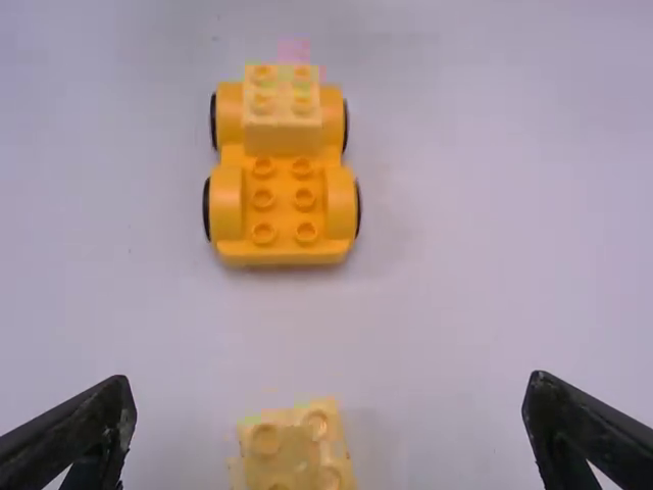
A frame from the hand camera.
Measured left/right from the fingertips, the orange-yellow wheeled chassis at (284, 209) sits 0.018 m to the left.
To line the gripper up with the orange-yellow wheeled chassis in its own frame, it must move 0.017 m up.
The fingertips would come level with the orange-yellow wheeled chassis after a forward move of 0.080 m.
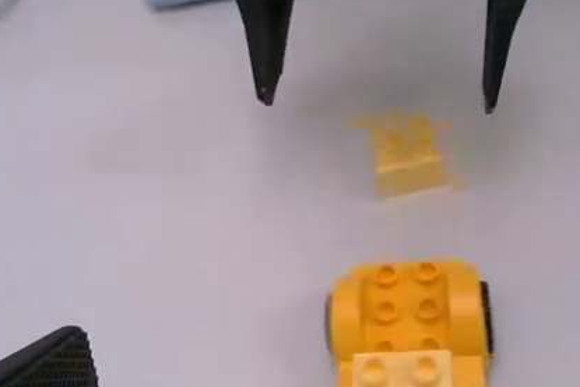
Measured left/right from the fingertips, the loose yellow brick sits 0.026 m to the right.
The fingertips would come level with the loose yellow brick after a forward move of 0.166 m.
